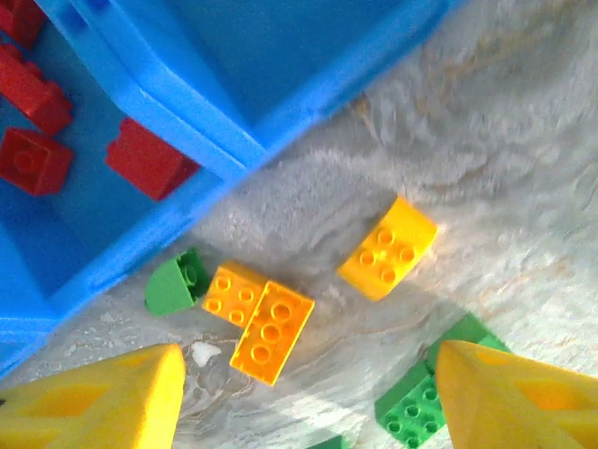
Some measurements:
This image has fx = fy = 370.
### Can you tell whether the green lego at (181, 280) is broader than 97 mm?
no

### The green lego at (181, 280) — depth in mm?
220 mm

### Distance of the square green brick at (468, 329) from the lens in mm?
221 mm

